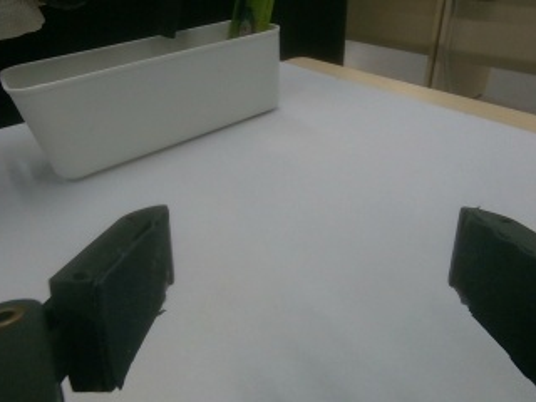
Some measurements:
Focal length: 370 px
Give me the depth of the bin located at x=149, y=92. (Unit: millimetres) 351 millimetres.
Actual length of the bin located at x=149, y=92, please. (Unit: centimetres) 25.4 centimetres.
